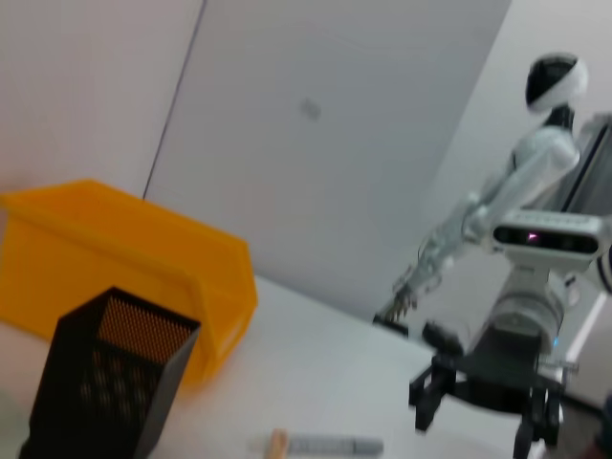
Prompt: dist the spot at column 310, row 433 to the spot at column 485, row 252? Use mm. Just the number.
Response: 1982

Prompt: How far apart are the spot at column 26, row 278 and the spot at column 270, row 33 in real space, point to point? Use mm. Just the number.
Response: 496

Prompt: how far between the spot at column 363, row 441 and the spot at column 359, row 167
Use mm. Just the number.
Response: 434

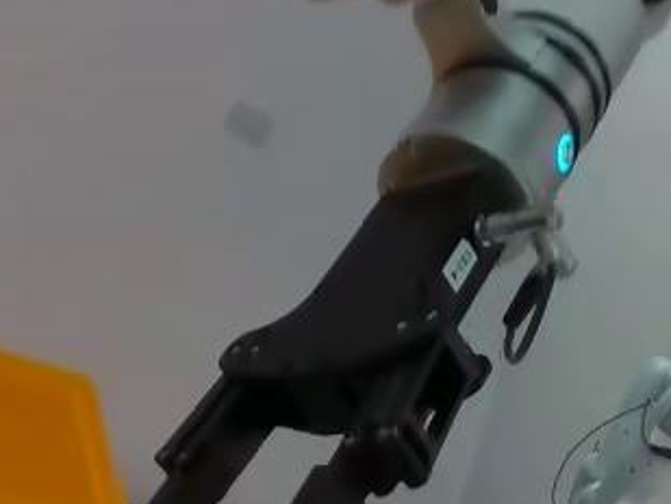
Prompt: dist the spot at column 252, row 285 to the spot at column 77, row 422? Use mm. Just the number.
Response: 294

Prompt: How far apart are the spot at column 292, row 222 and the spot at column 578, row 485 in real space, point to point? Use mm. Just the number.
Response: 1243

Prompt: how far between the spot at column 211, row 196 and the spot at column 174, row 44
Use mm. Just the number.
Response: 103

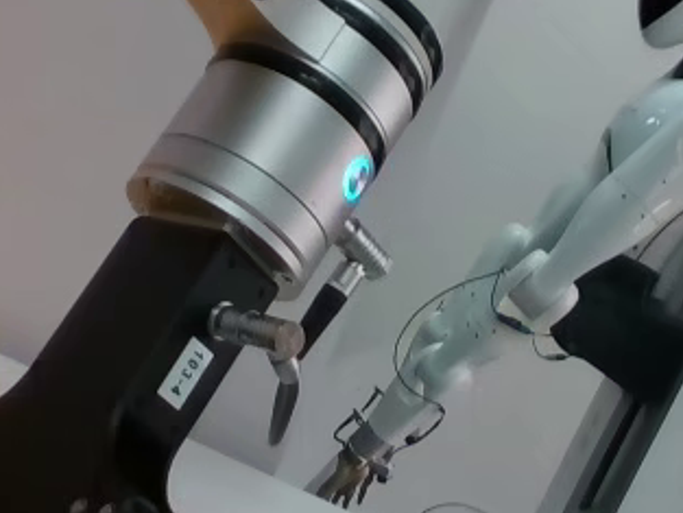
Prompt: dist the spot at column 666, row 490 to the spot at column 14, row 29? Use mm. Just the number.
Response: 1428

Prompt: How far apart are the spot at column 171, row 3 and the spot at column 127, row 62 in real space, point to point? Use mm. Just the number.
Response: 44

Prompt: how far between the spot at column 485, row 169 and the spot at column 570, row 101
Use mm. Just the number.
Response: 189

